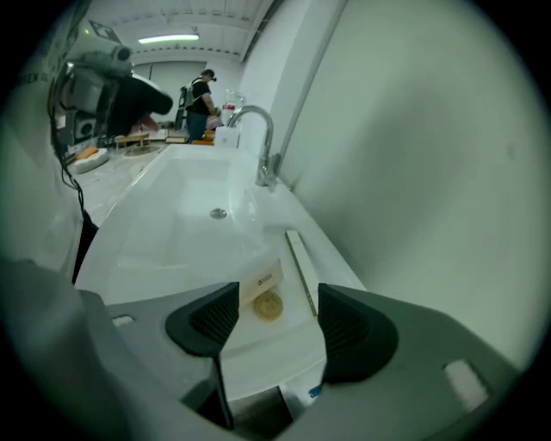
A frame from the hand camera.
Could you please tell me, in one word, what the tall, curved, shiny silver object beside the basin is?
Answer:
Faucet
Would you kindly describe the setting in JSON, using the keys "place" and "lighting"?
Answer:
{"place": "indoor room with a white sink", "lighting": "ceiling light"}
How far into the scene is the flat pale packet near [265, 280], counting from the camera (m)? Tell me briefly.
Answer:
Somewhere near 0.191 meters.
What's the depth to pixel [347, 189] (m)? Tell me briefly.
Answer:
The camera is 0.342 meters from pixel [347, 189].
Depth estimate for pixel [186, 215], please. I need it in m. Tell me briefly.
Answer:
Roughly 0.437 meters from the viewpoint.
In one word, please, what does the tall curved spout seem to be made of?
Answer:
Metal
